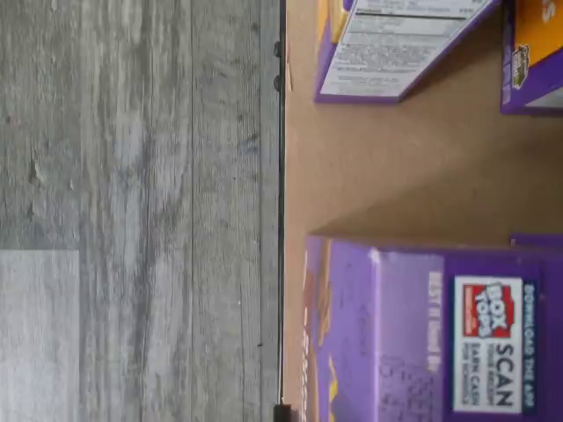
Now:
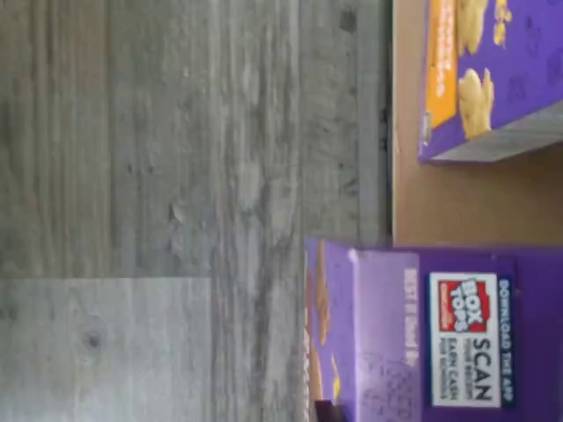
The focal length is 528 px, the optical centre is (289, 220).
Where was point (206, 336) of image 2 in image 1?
[74, 320]
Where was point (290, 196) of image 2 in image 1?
[179, 153]
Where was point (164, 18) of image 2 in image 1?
out of view
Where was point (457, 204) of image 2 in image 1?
[361, 154]
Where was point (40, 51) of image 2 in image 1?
out of view
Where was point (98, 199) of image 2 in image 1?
out of view
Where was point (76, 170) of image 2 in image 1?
out of view
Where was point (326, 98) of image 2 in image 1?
[223, 37]
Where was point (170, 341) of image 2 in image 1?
[30, 326]
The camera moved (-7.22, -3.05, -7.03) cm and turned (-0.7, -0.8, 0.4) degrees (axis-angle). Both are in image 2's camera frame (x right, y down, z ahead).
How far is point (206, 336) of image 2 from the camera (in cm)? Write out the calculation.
In image 1: (74, 320)
Lens distortion: small
Corrected for the turn = (74, 320) rotated by (0.7, 0.8, -0.4) degrees = (84, 314)
Shift in x = 84 − 206 = -122 px
Pixels from centre = 84 − 289 = -205 px
Depth = (focal length × move right − pixels from centre × move ahead) ÷ shift = (528 × (-7.22) − (-205) × (-7.03)) ÷ (-122) = (-3812.16 − 1441.15) ÷ (-122) = -5253.31 ÷ (-122) = 43.1 cm
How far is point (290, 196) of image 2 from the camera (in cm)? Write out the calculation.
In image 1: (179, 153)
Lens distortion: small
Corrected for the turn = (179, 153) rotated by (0.7, 0.8, -0.4) degrees = (186, 147)
Shift in x = 186 − 290 = -104 px
Pixels from centre = 186 − 289 = -103 px
Depth = (focal length × move right − pixels from centre × move ahead) ÷ shift = (528 × (-7.22) − (-103) × (-7.03)) ÷ (-104) = (-3812.16 − 724.09) ÷ (-104) = -4536.25 ÷ (-104) = 43.6 cm
